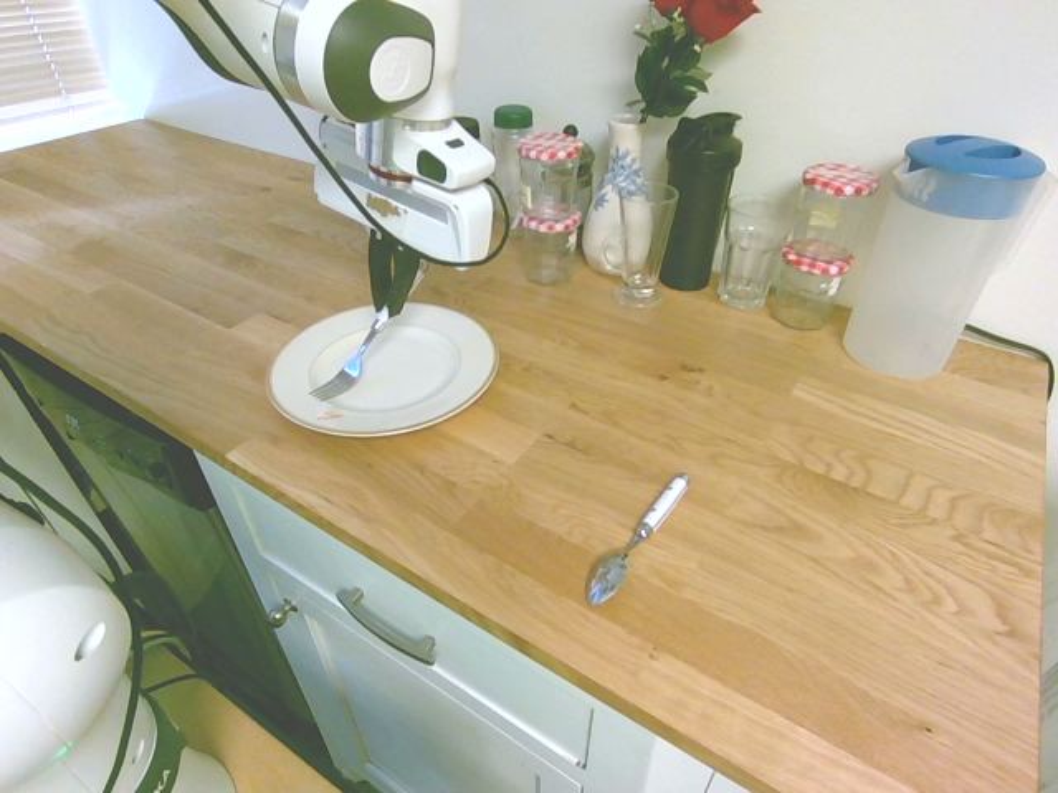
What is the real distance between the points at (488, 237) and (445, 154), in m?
0.089
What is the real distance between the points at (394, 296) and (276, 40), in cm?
27.6
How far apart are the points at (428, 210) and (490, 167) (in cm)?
6.9
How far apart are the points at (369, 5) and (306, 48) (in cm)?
5.2
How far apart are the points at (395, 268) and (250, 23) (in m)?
0.254
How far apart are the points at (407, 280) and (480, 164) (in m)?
0.159
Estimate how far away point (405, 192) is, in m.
0.613
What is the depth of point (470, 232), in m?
0.591
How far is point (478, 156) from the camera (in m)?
0.584
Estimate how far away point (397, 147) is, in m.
0.564
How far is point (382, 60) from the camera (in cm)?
46.4
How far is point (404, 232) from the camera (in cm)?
63.2
